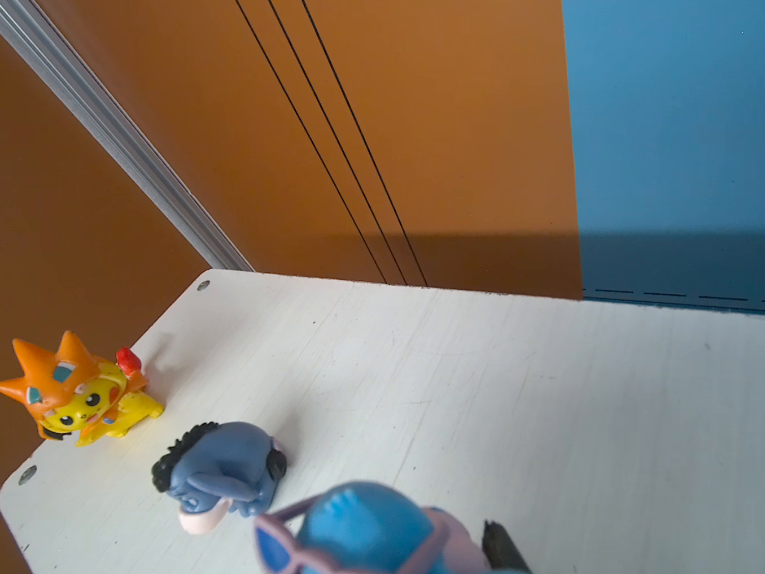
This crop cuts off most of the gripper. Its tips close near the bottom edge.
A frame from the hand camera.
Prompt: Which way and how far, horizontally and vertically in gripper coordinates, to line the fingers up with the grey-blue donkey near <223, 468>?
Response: You'd move 6.8 centimeters to the left and 2.3 centimeters down.

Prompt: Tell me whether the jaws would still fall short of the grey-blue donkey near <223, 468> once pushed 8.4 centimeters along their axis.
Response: No

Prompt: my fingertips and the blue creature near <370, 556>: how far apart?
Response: The blue creature near <370, 556> is 3.4 centimeters away.

